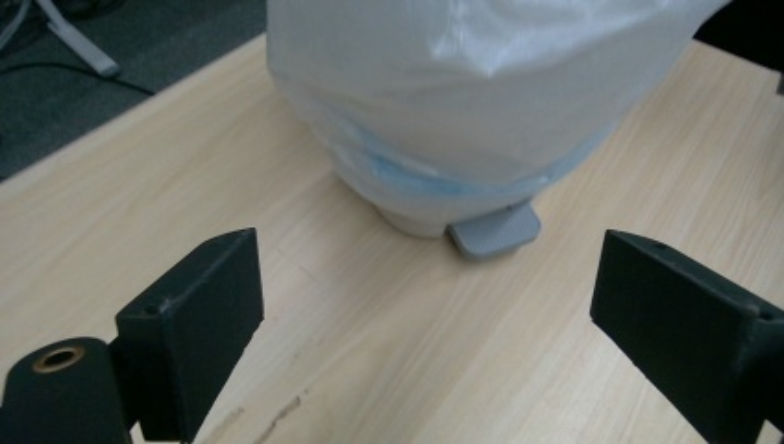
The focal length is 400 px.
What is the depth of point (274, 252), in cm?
32.7
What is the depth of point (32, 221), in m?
0.339
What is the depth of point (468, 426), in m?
0.265
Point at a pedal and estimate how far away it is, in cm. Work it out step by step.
Pixel: (494, 228)
Edge pixels: (457, 245), (539, 220)
Span in the image = sqrt((539 - 457)^2 + (245 - 220)^2) = 86 px
Real span: about 6.9 cm
Depth = focal length * real span / span in the image = 400 * 6.9 / 86 = 32.1 cm
